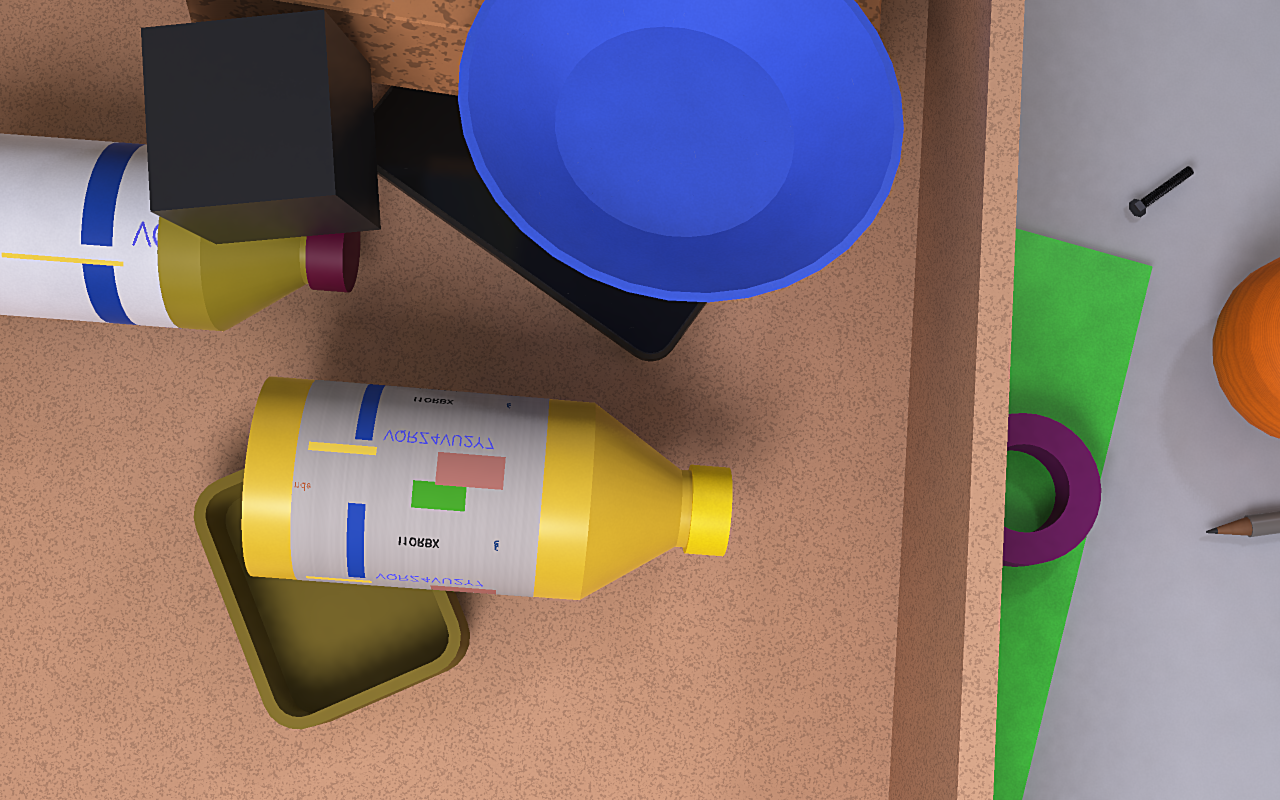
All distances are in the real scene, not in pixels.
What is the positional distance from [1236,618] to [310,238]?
14.34 inches

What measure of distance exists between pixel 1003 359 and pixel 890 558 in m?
0.129

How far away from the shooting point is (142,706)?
0.548 meters

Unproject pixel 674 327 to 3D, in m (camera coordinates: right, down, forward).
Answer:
(0.013, -0.027, 0.561)

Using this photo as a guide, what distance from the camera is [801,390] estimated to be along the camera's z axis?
566mm

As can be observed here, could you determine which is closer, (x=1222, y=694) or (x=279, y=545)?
(x=279, y=545)

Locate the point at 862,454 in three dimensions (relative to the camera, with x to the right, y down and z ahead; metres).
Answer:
(0.083, 0.020, 0.562)

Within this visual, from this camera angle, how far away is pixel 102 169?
0.516 meters

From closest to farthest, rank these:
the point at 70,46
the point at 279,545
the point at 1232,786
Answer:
the point at 279,545 → the point at 1232,786 → the point at 70,46

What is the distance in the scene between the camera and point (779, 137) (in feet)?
1.608

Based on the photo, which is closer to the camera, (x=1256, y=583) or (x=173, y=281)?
(x=173, y=281)

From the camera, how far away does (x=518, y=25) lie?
478 mm

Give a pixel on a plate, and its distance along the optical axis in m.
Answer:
(683,136), 0.486 m

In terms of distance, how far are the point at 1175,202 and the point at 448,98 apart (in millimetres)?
283

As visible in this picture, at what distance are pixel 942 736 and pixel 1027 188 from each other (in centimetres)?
23.1

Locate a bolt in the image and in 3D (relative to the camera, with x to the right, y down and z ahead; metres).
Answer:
[1159,192], at (0.199, -0.080, 0.579)

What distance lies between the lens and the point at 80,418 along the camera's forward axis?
0.565 m

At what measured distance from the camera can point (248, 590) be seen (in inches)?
21.61

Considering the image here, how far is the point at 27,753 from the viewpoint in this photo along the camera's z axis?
0.546 meters
